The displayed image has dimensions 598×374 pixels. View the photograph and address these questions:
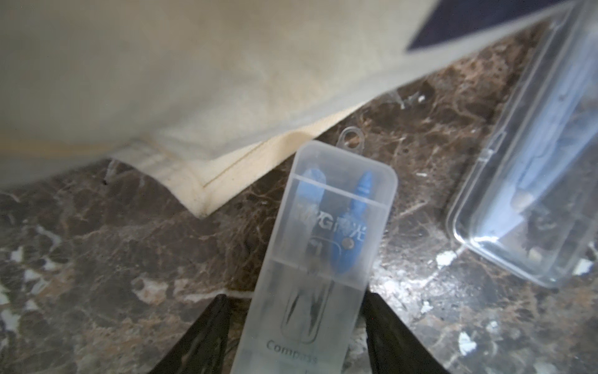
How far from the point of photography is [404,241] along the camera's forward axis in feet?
0.318

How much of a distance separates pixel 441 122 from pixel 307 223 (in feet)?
0.247

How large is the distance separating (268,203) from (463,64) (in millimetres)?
107

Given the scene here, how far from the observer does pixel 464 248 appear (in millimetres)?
97

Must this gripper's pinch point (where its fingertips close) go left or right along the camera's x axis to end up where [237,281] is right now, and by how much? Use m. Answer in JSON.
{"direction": "left", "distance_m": 0.028}

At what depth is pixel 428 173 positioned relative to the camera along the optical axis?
9.6 cm

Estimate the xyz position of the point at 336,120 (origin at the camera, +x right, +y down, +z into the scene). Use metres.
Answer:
(0.017, -0.027, 0.090)

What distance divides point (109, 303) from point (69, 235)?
0.035 m

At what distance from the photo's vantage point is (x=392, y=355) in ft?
0.228

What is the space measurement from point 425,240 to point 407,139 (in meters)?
0.045

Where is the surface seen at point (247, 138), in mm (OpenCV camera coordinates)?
(-21, -19, 88)

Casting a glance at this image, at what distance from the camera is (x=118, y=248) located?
0.320 ft

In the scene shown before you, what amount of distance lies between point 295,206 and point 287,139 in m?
0.028

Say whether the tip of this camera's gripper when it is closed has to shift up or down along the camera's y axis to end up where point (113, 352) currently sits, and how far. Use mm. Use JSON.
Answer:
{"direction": "down", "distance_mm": 23}

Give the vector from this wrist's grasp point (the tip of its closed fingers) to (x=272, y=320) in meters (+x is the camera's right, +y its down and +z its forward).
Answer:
(-0.011, 0.008, 0.001)

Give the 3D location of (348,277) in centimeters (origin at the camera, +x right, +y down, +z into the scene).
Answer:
(2.4, 3.9, 9.6)

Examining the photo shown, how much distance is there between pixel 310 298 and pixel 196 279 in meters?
0.054

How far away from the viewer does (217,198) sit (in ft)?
0.302

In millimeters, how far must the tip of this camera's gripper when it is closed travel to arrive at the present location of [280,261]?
20

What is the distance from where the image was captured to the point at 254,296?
0.096 meters

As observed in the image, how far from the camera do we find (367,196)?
0.095 m

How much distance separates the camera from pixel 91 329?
99 millimetres
